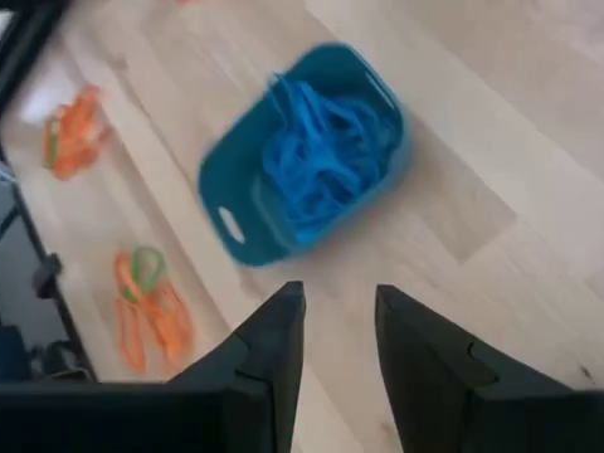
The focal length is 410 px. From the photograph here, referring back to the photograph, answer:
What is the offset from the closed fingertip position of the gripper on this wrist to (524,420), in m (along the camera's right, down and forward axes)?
(0.015, 0.004, -0.062)

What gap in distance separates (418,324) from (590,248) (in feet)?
0.72

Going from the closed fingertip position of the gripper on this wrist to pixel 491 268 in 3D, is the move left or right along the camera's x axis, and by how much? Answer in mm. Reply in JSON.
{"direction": "right", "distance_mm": 114}

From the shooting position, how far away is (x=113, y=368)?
0.43m

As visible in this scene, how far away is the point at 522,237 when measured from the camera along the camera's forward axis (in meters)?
0.26

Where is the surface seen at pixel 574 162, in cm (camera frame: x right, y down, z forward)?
(16.9, -3.9, 24.9)

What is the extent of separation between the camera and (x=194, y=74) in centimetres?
41.3

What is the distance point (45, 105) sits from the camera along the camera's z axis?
541 mm

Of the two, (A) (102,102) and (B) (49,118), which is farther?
(B) (49,118)

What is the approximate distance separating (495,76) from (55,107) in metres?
0.52

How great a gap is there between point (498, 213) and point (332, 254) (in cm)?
12.3

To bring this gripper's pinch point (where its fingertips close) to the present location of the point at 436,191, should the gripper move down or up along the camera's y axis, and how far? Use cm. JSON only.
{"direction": "up", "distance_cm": 4.4}

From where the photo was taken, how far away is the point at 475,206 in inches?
10.82

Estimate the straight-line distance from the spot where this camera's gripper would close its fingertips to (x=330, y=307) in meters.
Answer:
0.21

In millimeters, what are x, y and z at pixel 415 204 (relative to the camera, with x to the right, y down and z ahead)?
(83, -16, 294)

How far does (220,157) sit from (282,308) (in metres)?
0.25

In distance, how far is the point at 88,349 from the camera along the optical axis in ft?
1.49

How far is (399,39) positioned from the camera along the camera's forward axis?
12.27 inches

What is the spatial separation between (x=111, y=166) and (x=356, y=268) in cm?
31.7

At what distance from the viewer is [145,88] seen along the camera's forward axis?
1.469 ft

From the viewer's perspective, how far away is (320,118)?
295 millimetres

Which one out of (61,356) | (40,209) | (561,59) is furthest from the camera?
(40,209)

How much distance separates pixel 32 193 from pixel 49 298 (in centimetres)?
14.6

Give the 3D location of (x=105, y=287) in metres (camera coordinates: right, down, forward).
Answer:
(-0.218, 0.068, 0.450)

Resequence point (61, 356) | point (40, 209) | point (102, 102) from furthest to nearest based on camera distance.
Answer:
point (40, 209)
point (102, 102)
point (61, 356)

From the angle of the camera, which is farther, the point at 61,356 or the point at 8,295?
the point at 8,295

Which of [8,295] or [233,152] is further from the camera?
[8,295]
